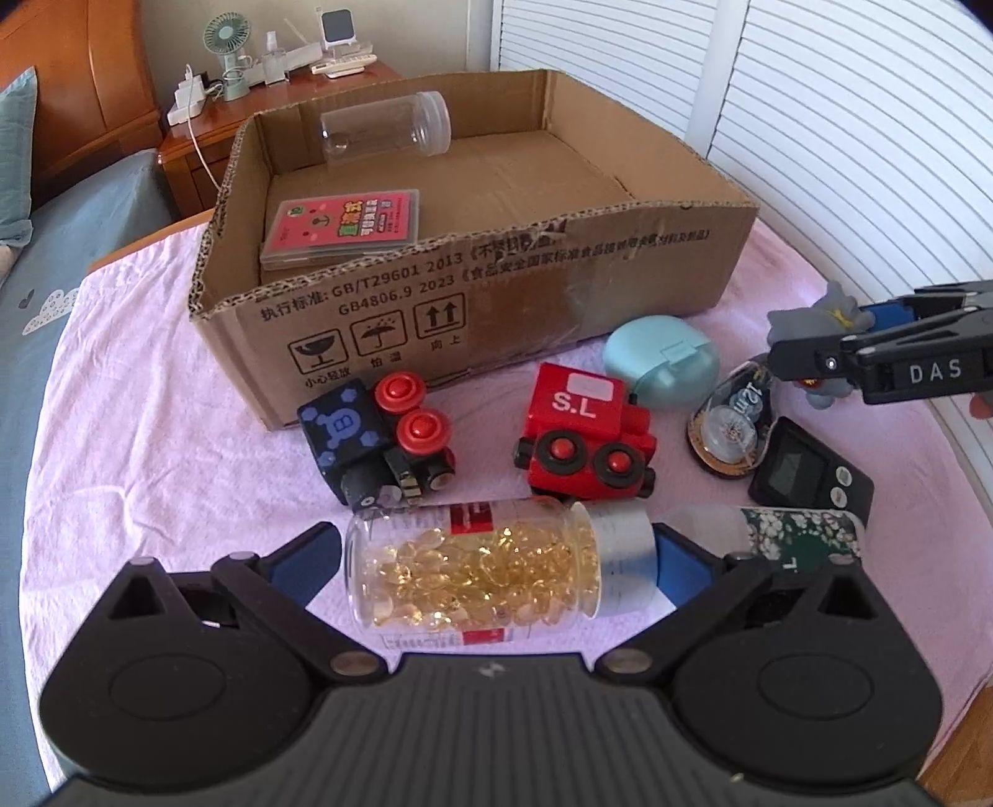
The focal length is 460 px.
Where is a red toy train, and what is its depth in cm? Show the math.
Position in the image: (588, 444)
Endpoints: (525, 423), (653, 454)
Apparent size = sqrt((653 - 525)^2 + (454 - 423)^2) = 132 px
Real size: about 5.0 cm
Depth = focal length * real size / apparent size = 460 * 5.0 / 132 = 17.4 cm
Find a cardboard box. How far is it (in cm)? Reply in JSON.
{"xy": [570, 220], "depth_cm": 15.7}
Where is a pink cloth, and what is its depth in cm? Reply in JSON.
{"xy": [153, 458], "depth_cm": 18.2}
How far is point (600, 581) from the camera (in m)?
0.113
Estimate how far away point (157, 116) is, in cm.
59.5
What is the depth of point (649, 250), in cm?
18.3
